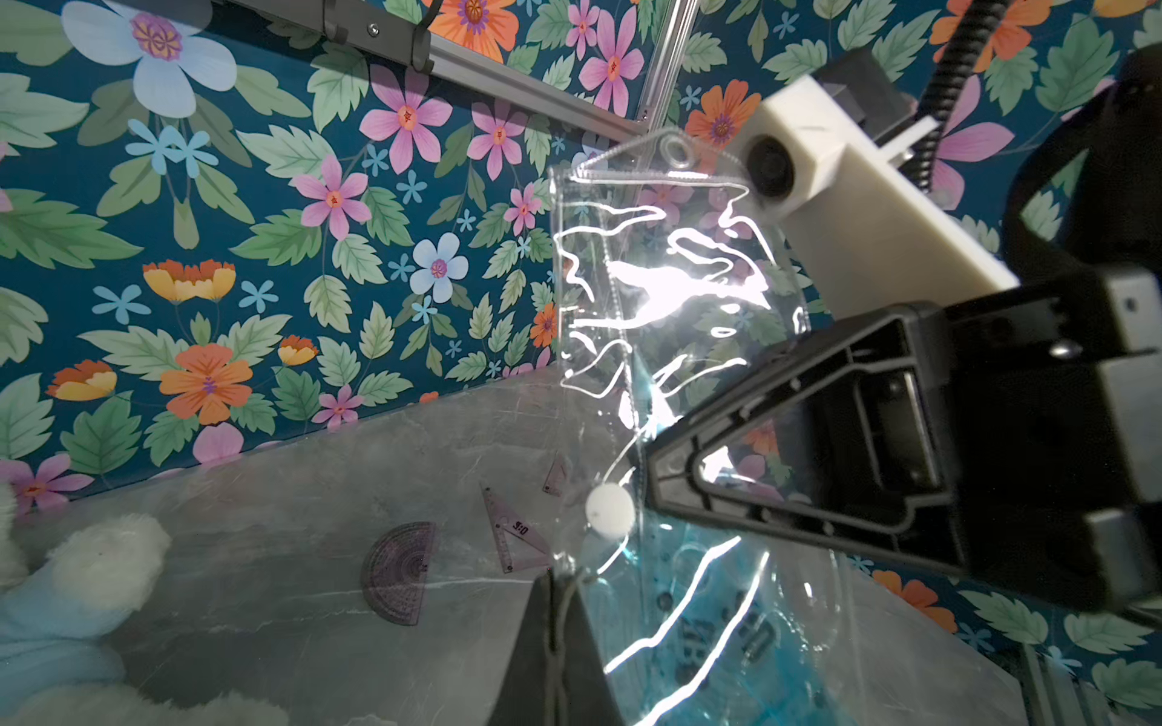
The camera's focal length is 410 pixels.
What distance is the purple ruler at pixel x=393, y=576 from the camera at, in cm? 37 centimeters
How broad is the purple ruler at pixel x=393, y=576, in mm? 57 millimeters
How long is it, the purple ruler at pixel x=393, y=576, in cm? 9 centimeters
